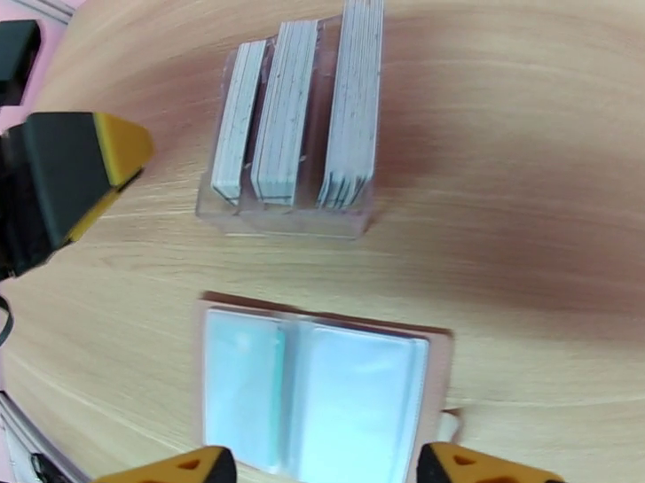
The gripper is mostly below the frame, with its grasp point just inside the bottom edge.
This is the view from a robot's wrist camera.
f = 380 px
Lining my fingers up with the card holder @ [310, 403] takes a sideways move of one centimetre to the left.
